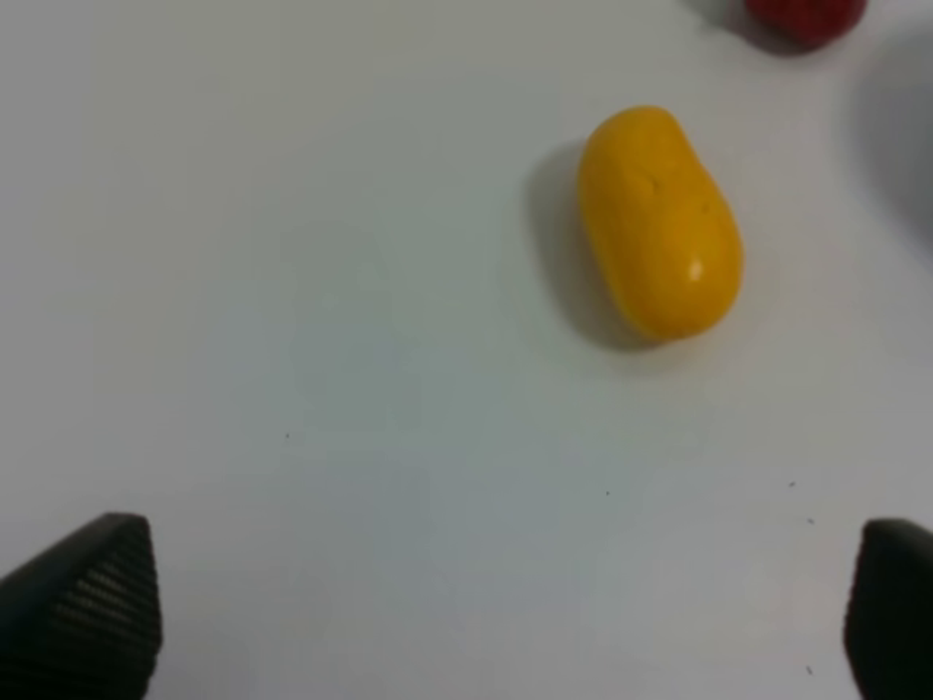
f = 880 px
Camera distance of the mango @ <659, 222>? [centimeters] 35.9
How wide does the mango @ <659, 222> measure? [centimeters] 5.9
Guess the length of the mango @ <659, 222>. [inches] 4.0
